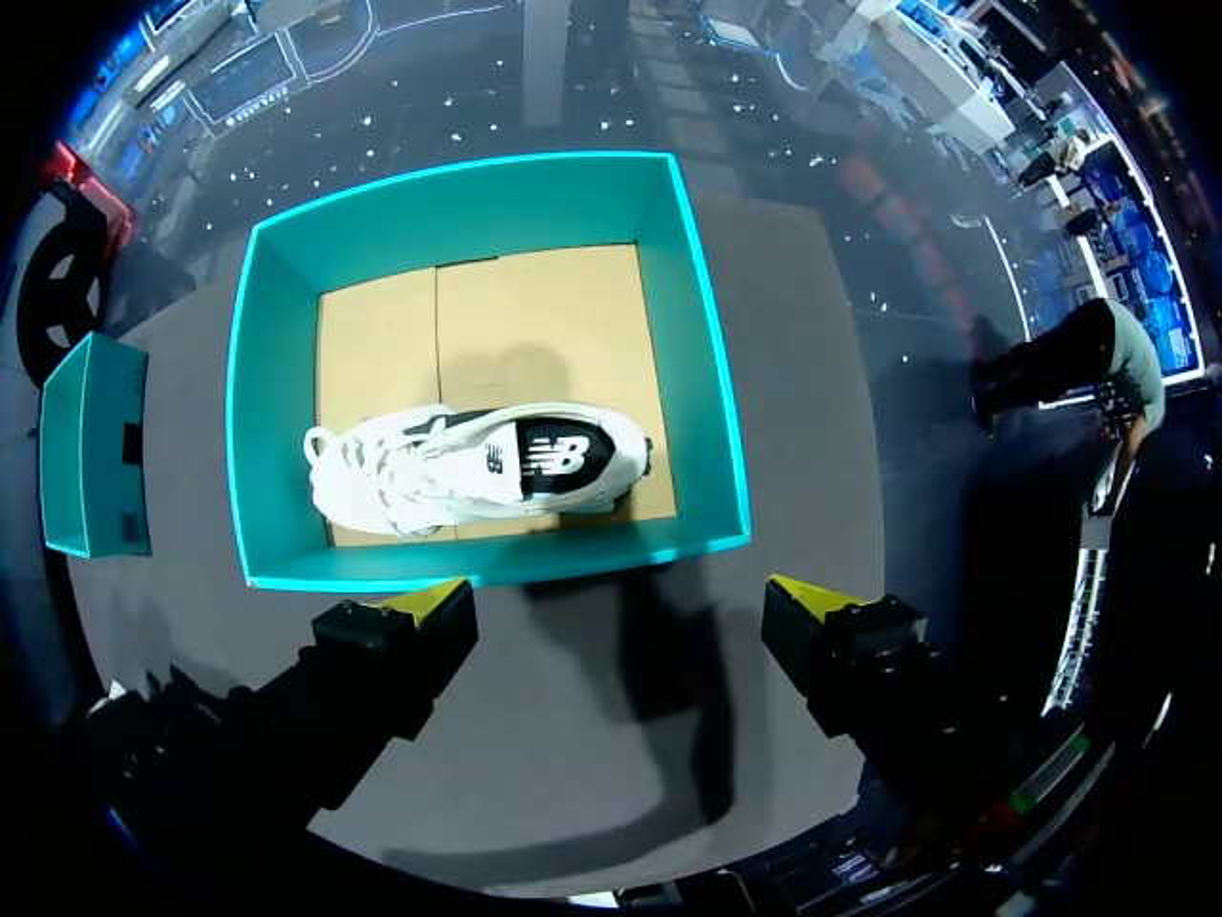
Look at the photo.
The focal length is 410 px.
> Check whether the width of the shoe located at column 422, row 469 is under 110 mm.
yes
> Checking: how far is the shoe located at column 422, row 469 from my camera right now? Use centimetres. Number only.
26.5
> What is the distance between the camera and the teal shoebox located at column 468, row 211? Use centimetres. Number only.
29.1
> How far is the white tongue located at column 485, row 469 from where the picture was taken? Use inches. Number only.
10.3
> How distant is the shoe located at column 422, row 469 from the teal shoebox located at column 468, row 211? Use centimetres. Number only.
21.9
